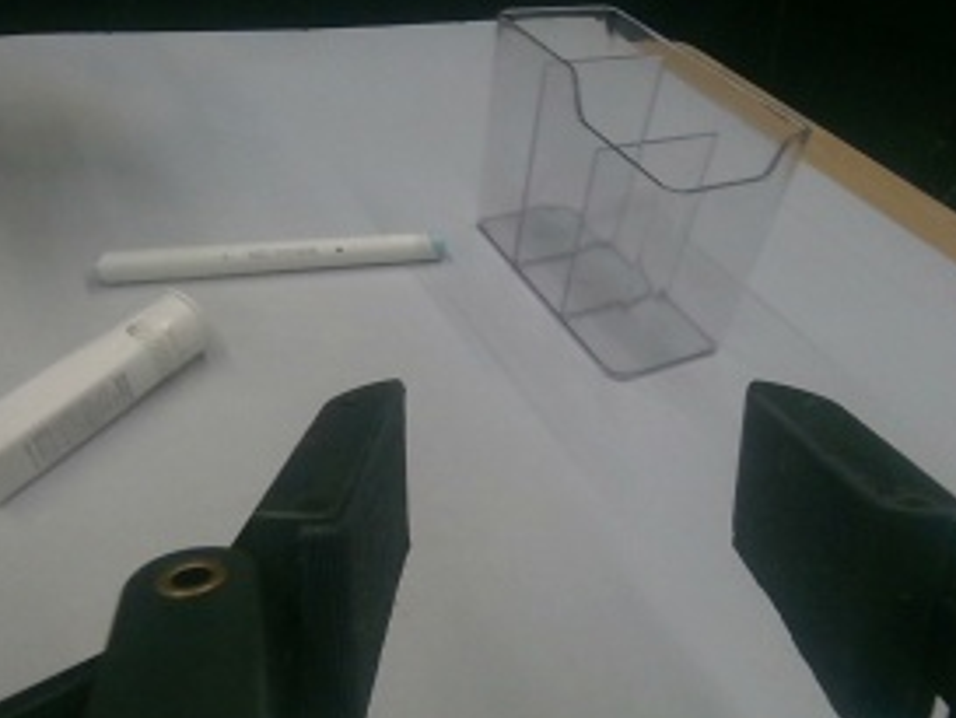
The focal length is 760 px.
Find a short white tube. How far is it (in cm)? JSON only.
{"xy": [71, 397], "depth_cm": 23.9}
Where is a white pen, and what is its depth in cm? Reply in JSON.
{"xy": [264, 253], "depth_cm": 32.3}
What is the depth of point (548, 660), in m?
0.22
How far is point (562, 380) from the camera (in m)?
0.30
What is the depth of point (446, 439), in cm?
27.3
